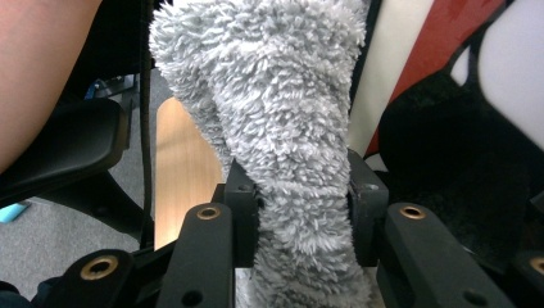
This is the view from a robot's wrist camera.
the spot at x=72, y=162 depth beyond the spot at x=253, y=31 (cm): 18
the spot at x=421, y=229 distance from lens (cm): 6
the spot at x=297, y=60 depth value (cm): 8
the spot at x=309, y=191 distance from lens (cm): 8
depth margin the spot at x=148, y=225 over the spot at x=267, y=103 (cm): 34
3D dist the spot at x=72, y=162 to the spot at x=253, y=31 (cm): 26
